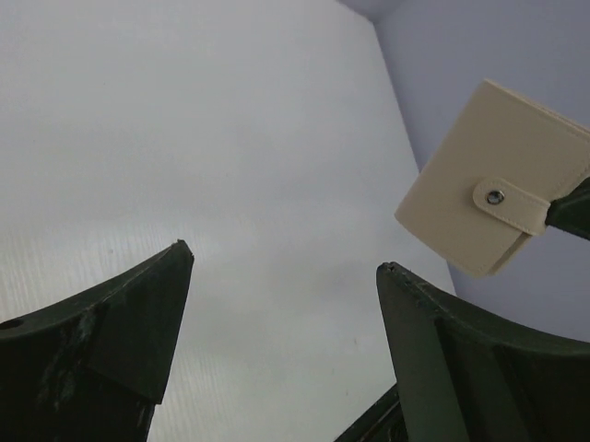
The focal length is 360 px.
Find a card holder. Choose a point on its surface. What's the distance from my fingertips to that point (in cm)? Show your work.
Where the fingertips would meet: pixel (281, 270), depth ≈ 14.9 cm
Card holder: pixel (511, 157), depth ≈ 20.6 cm
Forward = object depth − fingertip depth = 20.6 − 14.9 = 5.7 cm
Right of the fingertips ≈ 12.9 cm
Down from the fingertips ≈ -5.8 cm
Total distance = √(forward² + right² + down²) = √(5.7² + 12.9² + (-5.8)²) = 15.2 cm
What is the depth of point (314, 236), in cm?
48.0
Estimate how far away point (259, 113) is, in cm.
46.2
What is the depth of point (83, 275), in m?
0.273
